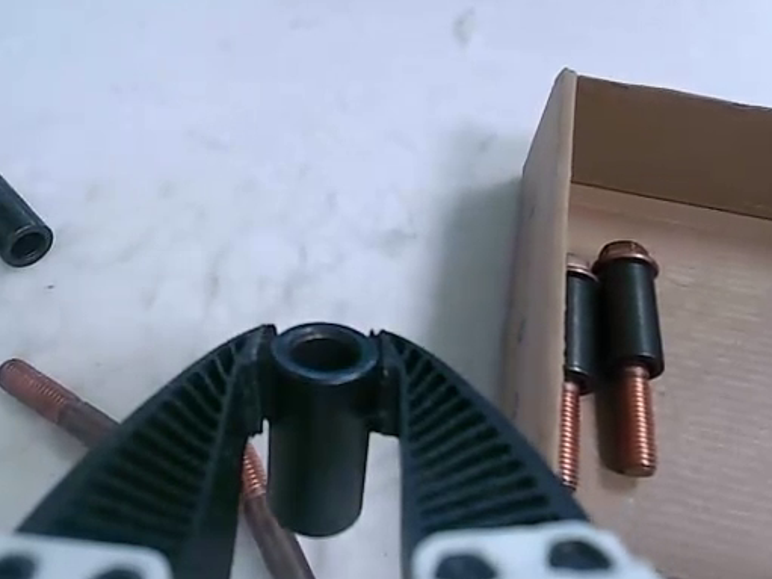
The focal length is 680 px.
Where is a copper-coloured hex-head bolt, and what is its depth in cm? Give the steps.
Location: (626, 272)
Edge pixels: (624, 240), (639, 476)
Apparent size = sqrt((639 - 624)**2 + (476 - 240)**2) = 236 px
Physical size ~ 7.4 cm
Depth = focal length * physical size / apparent size = 680 * 7.4 / 236 = 21.3 cm
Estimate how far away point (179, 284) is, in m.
0.23
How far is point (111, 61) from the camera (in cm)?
29.9
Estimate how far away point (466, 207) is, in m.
0.26
